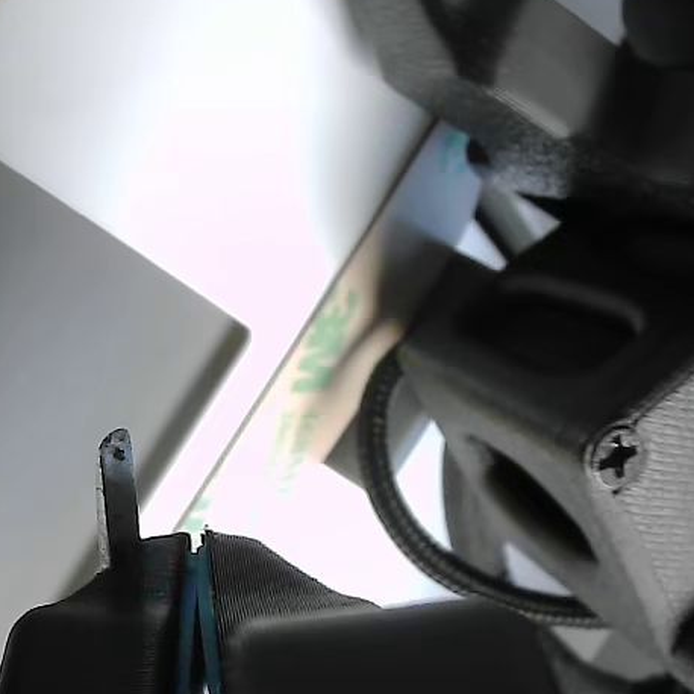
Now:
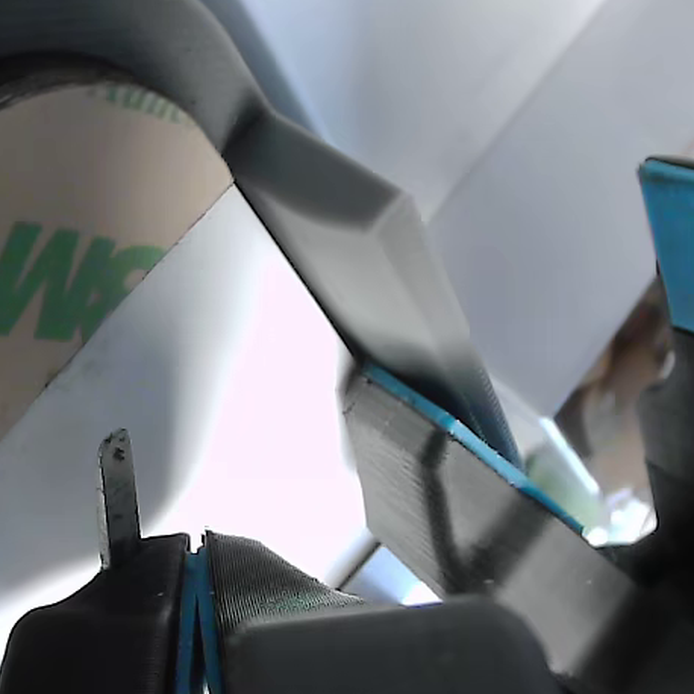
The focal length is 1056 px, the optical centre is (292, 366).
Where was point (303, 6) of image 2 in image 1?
out of view
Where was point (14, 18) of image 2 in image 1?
out of view
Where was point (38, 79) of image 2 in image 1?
out of view
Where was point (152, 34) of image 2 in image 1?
out of view
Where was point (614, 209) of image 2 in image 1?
out of view
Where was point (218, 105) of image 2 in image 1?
out of view
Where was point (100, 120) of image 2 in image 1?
out of view
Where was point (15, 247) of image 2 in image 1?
out of view
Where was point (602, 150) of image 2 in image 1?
out of view
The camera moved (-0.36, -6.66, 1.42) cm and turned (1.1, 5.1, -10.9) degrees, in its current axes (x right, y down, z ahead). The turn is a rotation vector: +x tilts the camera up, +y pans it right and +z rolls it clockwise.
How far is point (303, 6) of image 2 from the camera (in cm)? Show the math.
Same point in image 1: out of view, so can't triangulate
Depth ≈ 24.6 cm
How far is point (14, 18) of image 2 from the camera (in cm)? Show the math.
Same point in image 1: out of view, so can't triangulate
Depth ≈ 8.6 cm
